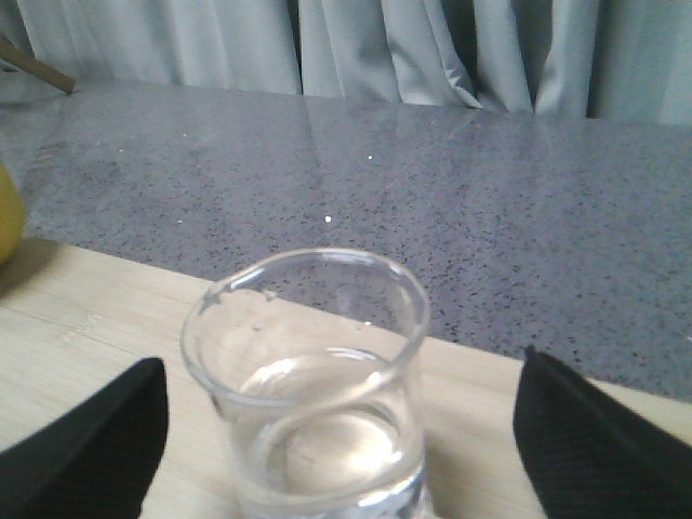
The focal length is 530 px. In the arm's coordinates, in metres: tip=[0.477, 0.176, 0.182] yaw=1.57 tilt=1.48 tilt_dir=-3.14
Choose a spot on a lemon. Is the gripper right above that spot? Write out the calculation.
Lemon: pixel (11, 202)
Going straight down, the gripper lands at: (368, 503)
Offset right in the image ≈ -0.154 m
Offset up in the image ≈ 0.142 m
Image right, in the arm's axes = (cos(yaw), sin(yaw)) = (cos(1.57), sin(1.57)) = (0.001, 1.000)
Image up, in the arm's axes = (-sin(yaw), cos(yaw)) = (-1.000, 0.001)
Move = offset right * image right + offset up * image up = -0.154 * (0.001, 1.000) + 0.142 * (-1.000, 0.001) = (-0.142, -0.154) m
New position = tip + move = (0.477, 0.176) + (-0.142, -0.154) = (0.335, 0.022) m
Length of the move = sqrt((-0.142)^2 + (-0.154)^2) = 0.209 m
Lined up (within 0.02 m)? 0.209 >= 0.02, so no
